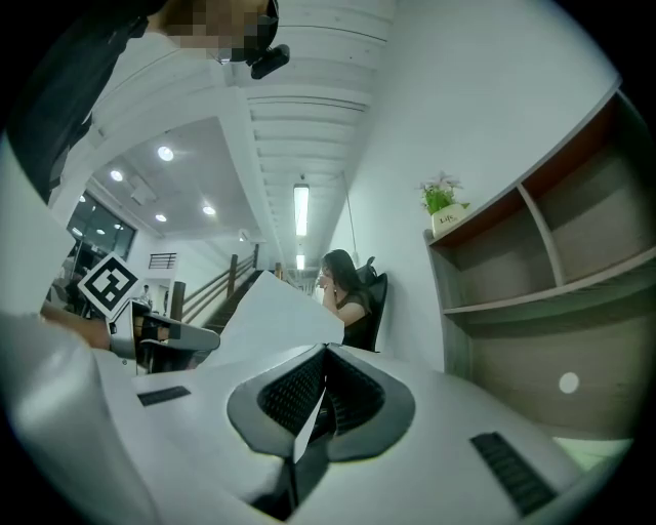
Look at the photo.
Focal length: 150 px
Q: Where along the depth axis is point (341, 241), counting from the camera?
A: 2.235 metres
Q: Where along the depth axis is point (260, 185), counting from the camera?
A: 2.019 metres
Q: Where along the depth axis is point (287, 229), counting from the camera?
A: 3.470 metres
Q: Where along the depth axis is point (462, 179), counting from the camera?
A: 0.407 metres
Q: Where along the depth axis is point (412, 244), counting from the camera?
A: 0.729 metres
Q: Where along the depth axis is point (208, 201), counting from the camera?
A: 2.611 metres
